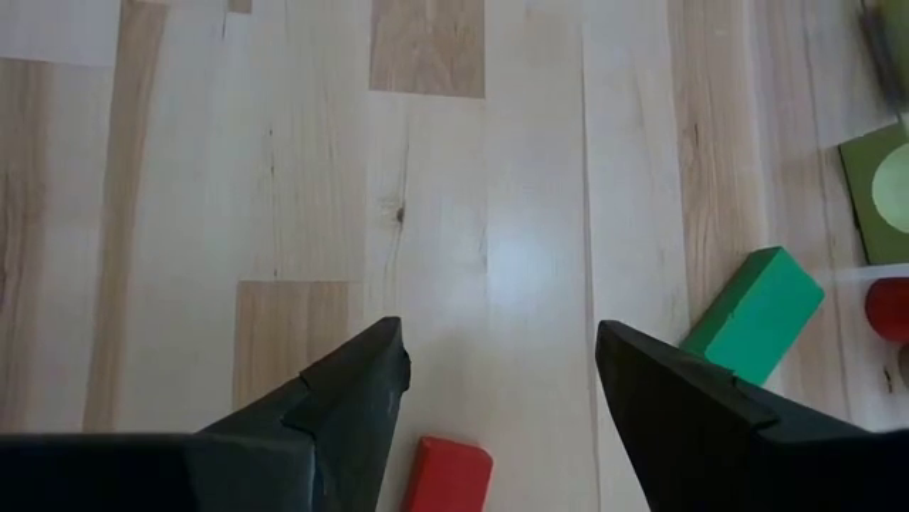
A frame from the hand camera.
If the small red block located at x=452, y=464 were picked up and set down at the green block located at x=753, y=322, it would have traveled across the image to the right.
The vertical direction in the image that takes the gripper away from the small red block located at x=452, y=464 is up.
Toward the green block located at x=753, y=322, the small red block located at x=452, y=464 must move in the image in this vertical direction: up.
